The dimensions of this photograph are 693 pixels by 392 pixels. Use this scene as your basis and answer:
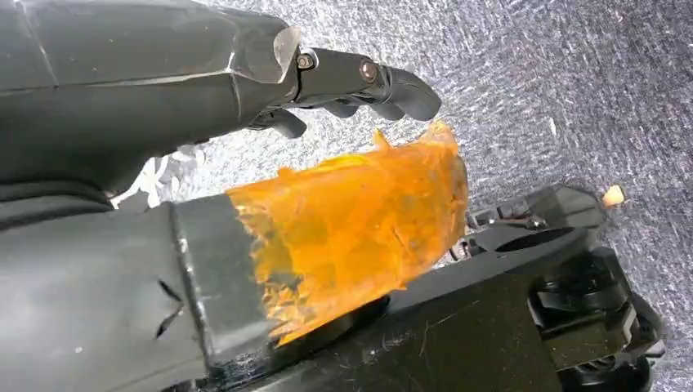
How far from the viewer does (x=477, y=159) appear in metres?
0.541

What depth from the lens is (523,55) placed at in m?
0.487

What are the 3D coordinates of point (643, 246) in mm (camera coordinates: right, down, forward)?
(366, 61, 435)

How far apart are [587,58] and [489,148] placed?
0.163m

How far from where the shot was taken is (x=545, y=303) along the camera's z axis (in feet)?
0.621

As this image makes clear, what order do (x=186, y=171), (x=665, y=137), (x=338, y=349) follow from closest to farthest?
(x=338, y=349) < (x=665, y=137) < (x=186, y=171)

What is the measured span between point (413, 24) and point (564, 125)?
28.4 centimetres

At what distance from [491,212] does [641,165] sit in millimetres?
188

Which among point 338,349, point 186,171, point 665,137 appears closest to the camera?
point 338,349

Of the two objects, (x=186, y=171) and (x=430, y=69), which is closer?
(x=430, y=69)

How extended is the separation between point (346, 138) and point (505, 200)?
0.310 metres

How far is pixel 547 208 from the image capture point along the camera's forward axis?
48.2 cm

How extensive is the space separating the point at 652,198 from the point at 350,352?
484 mm

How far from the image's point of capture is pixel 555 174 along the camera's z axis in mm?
482

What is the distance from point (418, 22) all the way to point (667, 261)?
481 mm

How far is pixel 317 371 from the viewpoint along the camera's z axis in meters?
0.110

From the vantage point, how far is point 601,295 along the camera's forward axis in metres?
0.162

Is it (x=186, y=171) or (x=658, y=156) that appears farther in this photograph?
(x=186, y=171)

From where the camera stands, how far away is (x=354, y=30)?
2.107 ft

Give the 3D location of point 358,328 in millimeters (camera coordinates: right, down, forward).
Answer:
(2, 47, 126)

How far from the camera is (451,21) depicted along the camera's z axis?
0.539 m

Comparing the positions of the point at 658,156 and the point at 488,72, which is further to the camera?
the point at 488,72

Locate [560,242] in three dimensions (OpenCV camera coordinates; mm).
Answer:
(105, 22, 176)
